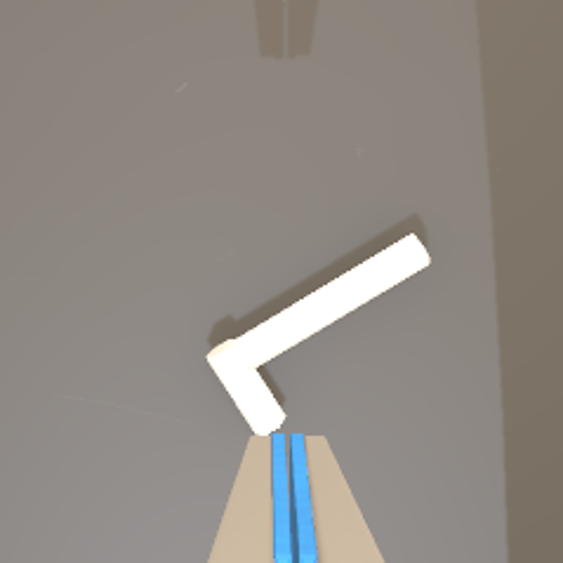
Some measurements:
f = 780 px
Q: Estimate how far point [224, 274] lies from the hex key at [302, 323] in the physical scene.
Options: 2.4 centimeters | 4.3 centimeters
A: 2.4 centimeters
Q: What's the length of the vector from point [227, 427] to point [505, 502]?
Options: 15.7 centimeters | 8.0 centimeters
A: 8.0 centimeters
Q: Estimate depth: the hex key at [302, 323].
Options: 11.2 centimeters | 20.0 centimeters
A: 20.0 centimeters
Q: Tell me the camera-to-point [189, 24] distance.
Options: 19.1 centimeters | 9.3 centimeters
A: 19.1 centimeters
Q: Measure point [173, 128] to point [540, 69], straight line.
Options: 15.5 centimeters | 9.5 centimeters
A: 9.5 centimeters
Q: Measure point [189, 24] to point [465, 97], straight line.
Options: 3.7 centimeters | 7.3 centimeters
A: 7.3 centimeters
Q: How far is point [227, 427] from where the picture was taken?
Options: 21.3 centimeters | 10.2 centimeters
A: 21.3 centimeters
